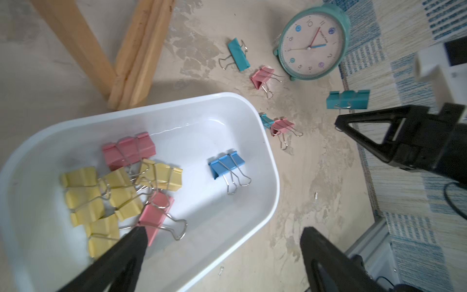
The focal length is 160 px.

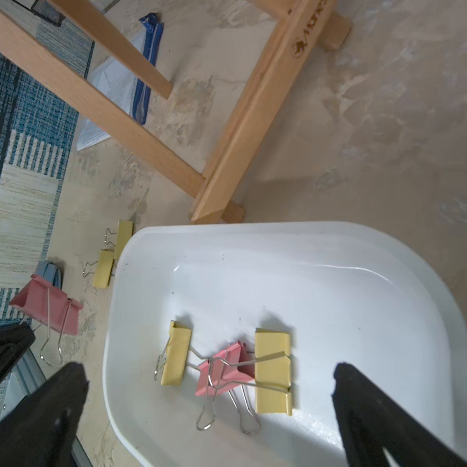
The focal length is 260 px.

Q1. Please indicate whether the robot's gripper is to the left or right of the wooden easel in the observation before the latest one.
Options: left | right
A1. right

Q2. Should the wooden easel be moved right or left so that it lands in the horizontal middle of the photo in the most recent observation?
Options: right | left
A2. left

